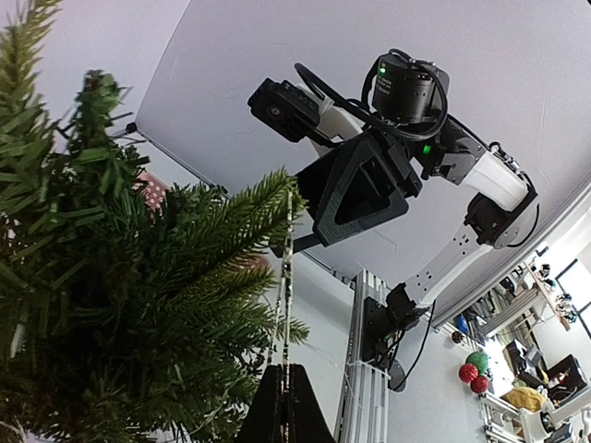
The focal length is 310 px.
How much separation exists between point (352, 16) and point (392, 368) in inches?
30.21

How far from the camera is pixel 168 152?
781 millimetres

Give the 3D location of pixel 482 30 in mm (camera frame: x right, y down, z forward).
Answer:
(407, -386, 489)

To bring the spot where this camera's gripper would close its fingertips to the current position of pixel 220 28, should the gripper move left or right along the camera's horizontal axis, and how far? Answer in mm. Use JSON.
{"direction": "left", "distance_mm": 151}

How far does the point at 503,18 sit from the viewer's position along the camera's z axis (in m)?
0.461

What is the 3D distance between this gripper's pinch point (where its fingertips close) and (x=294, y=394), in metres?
0.020

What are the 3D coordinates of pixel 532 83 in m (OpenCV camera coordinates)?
(0.543, -0.294, 0.506)

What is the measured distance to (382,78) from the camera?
0.854 ft

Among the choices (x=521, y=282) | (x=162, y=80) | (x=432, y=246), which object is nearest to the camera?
(x=162, y=80)

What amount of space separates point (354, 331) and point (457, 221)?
37.1cm

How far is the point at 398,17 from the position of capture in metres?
0.524

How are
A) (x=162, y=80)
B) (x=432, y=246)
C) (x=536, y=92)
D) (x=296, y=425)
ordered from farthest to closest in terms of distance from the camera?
(x=432, y=246)
(x=162, y=80)
(x=536, y=92)
(x=296, y=425)

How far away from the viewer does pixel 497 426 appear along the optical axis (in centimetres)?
63.8

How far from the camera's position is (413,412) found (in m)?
0.562

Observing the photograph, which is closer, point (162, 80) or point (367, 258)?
point (162, 80)

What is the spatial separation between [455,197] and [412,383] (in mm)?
453

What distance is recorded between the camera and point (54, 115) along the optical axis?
44.6 centimetres

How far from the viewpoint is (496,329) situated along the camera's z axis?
9.804ft

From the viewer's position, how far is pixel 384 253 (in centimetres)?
79.9

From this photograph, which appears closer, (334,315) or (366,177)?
(366,177)

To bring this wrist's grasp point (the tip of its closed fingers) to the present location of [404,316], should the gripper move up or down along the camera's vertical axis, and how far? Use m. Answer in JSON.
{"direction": "down", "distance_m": 0.154}

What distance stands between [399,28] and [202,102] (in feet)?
1.566

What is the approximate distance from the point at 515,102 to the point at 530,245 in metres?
0.382

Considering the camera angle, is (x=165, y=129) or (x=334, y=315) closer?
(x=334, y=315)

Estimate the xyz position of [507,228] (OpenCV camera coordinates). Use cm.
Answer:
(35.5, 2.0, 42.2)

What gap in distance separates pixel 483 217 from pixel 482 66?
331 mm

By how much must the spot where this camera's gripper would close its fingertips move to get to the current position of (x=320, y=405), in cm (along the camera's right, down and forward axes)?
(5.9, 27.9, 38.6)
